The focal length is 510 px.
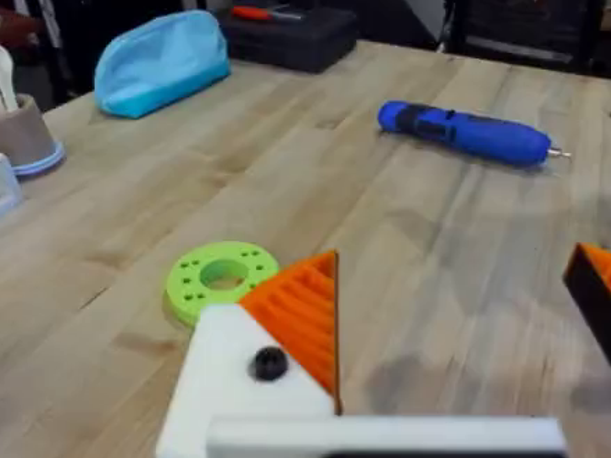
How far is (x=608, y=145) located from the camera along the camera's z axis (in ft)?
2.030

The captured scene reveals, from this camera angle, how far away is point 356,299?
0.403 metres

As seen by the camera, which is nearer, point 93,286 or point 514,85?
point 93,286

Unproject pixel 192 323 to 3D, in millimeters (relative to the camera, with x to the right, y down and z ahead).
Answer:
(-83, 70, 378)

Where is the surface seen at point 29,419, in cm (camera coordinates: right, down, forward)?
(-17.2, 11.9, 32.2)

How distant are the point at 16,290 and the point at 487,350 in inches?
14.57

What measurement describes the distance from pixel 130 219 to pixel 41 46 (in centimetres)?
249.9

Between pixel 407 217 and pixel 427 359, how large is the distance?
0.570 ft

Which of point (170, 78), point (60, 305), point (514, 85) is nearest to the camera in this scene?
point (60, 305)

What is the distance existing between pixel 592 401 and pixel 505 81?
0.592 meters

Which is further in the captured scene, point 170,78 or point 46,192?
point 170,78

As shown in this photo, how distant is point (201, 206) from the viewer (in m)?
0.510

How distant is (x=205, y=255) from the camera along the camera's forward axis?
0.420 meters

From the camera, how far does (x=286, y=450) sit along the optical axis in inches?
3.46

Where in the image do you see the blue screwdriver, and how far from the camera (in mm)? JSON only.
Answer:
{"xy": [466, 132], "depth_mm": 574}

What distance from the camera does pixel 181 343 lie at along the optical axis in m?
0.370

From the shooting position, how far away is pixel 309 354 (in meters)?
0.118

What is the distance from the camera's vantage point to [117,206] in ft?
1.675
